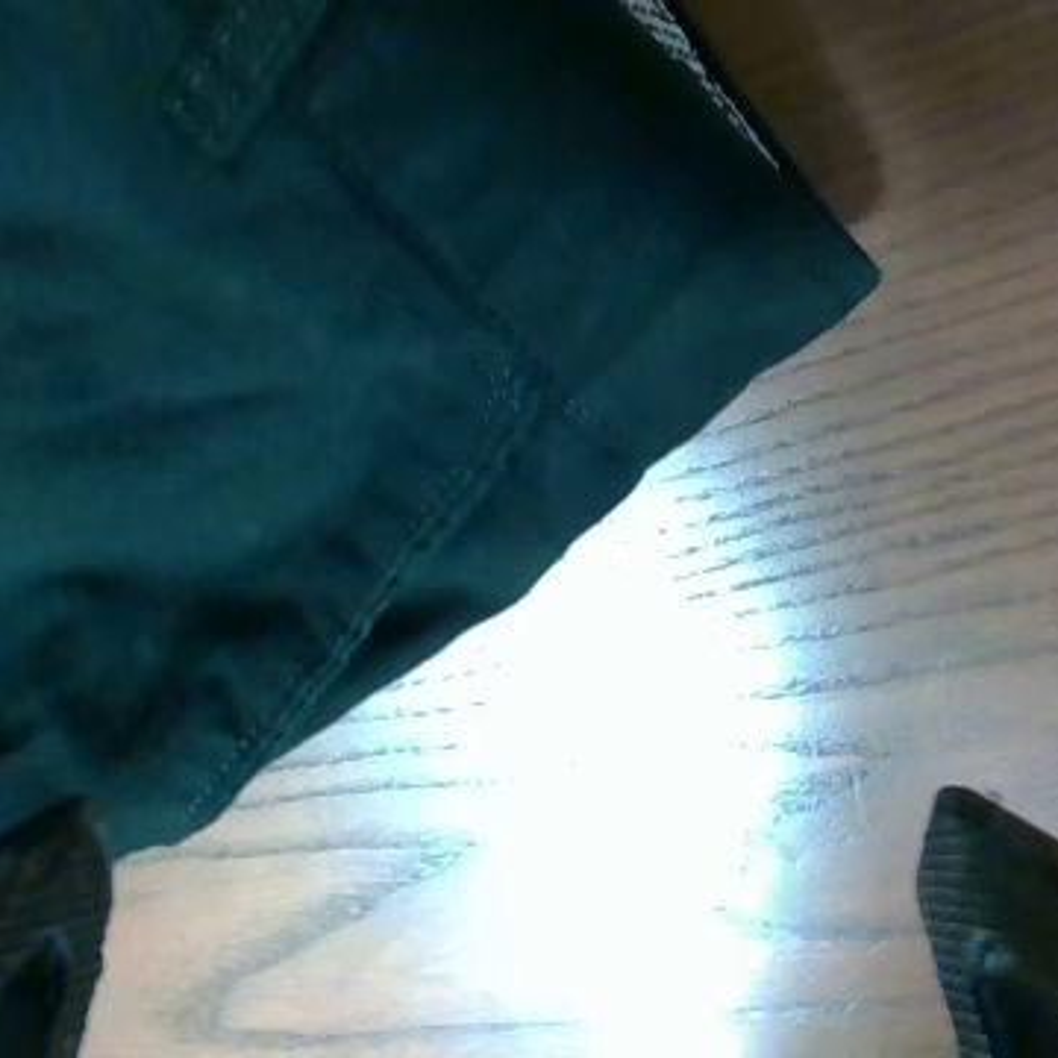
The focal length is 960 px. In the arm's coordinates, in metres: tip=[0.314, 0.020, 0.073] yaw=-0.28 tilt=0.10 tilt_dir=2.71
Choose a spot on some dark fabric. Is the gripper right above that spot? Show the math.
Dark fabric: at (151, 327)
Going straight down, the gripper lands at: (552, 557)
Offset right in the picture ≈ -0.065 m
Offset up in the picture ≈ 0.038 m
Picture right, in the arm's axes = (cos(yaw), sin(yaw)) = (cos(-0.28), sin(-0.28)) = (0.961, -0.276)
Picture up, in the arm's axes = (-sin(yaw), cos(yaw)) = (0.276, 0.961)
Move = offset right × picture right + offset up × picture up = -0.065 × (0.961, -0.276) + 0.038 × (0.276, 0.961) = (-0.052, 0.054) m
Goal = tip + move = (0.314, 0.020) + (-0.052, 0.054) = (0.262, 0.074) m
Distance to move = √((-0.052)² + 0.054²) = 0.075 m
Lined up (within 0.02 m)? 0.075 ≥ 0.02, so no
